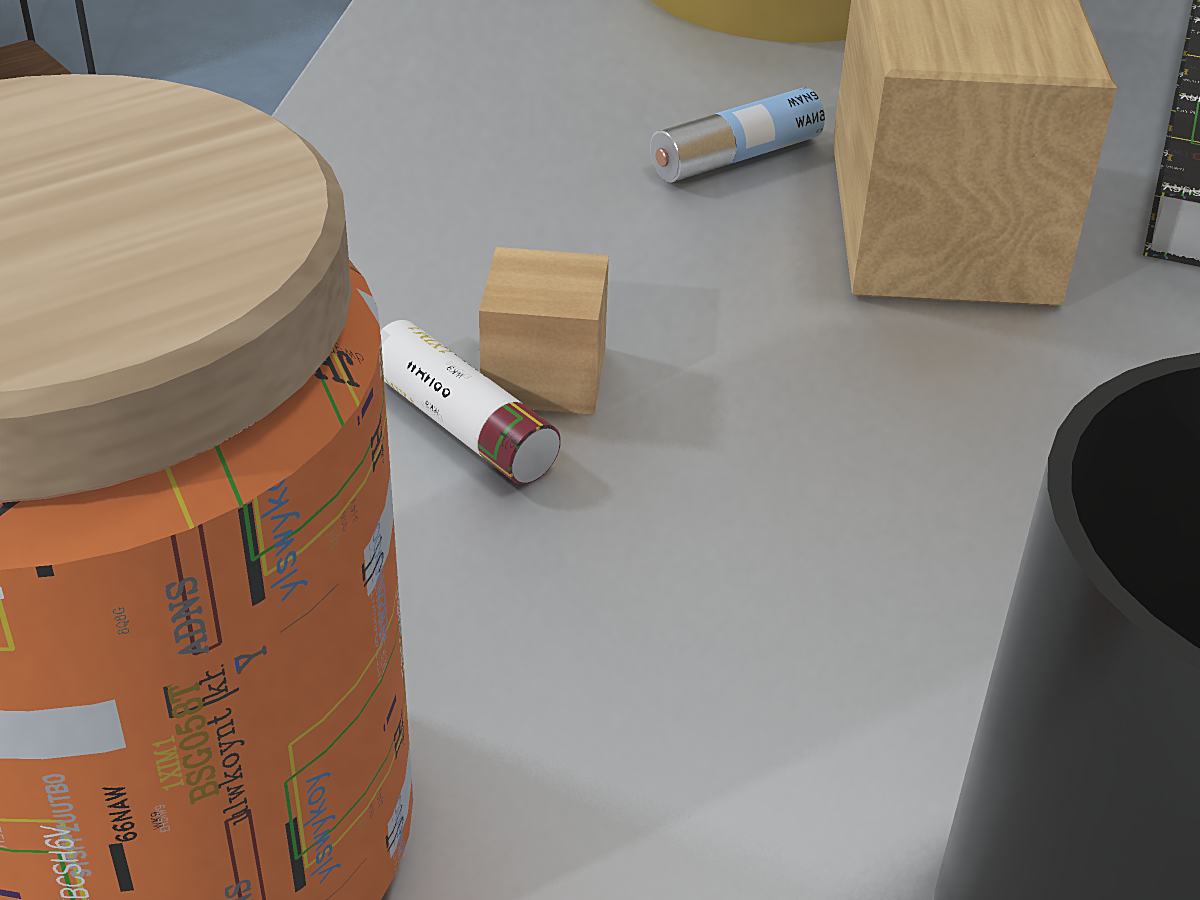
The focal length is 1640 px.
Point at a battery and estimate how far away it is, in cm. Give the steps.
Location: (468, 403)
Endpoints: (444, 427), (483, 375)
Size in pixels = √((483 − 444)² + (427 − 375)²) = 65 px
Physical size ≈ 1.4 cm
Distance from the camera = focal length × physical size ÷ size in pixels = 1640 × 1.4 ÷ 65 = 35.3 cm
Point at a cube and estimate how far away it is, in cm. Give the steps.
Location: (545, 327)
Endpoints: (479, 325), (605, 335)
Size in pixels = √((605 − 479)² + (335 − 325)²) = 126 px
Physical size ≈ 2.7 cm
Distance from the camera = focal length × physical size ÷ size in pixels = 1640 × 2.7 ÷ 126 = 35.1 cm
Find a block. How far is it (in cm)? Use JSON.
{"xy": [968, 146], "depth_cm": 37.5}
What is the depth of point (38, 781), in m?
0.20
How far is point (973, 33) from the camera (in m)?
0.38
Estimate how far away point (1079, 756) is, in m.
0.20
